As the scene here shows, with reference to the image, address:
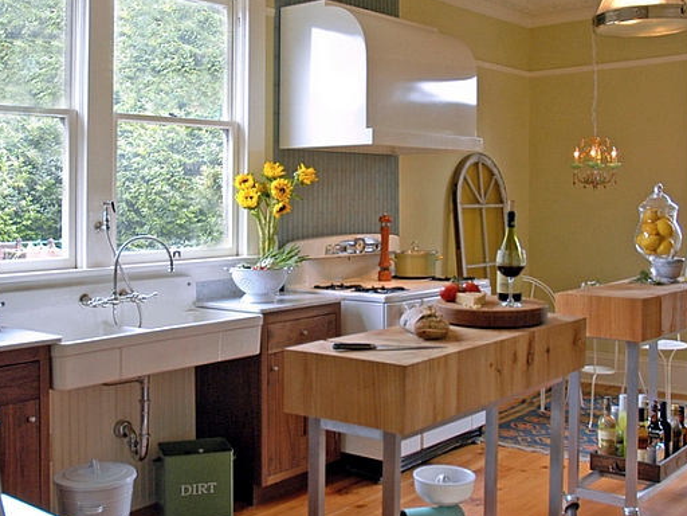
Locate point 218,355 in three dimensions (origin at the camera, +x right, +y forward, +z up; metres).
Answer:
(-0.57, 3.86, -0.44)

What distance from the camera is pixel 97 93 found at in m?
3.98

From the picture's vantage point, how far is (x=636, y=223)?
6942mm

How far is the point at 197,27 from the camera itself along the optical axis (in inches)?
179

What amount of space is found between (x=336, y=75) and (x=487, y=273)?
2.53m

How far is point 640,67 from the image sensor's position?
22.6ft

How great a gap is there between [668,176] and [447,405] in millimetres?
5043

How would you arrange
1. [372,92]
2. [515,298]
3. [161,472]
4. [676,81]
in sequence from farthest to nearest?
1. [676,81]
2. [372,92]
3. [161,472]
4. [515,298]

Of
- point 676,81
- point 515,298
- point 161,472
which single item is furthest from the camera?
point 676,81

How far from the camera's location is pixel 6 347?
3.04 m

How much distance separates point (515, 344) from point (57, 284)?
211cm

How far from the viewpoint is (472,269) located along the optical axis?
263 inches

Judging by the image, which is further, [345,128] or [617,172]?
[617,172]

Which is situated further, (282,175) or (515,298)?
(282,175)

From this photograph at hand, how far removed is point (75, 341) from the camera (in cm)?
325

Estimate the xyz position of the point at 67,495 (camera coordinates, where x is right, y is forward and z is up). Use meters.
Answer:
(-1.11, 3.44, -0.96)

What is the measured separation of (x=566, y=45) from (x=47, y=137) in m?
4.84

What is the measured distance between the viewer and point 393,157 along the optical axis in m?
5.88

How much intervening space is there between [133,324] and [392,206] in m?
2.32

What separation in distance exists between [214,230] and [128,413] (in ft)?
3.68

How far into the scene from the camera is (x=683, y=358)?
6.85m

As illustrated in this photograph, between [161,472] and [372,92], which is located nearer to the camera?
[161,472]

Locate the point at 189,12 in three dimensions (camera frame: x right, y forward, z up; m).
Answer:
(-0.81, 4.50, 1.30)
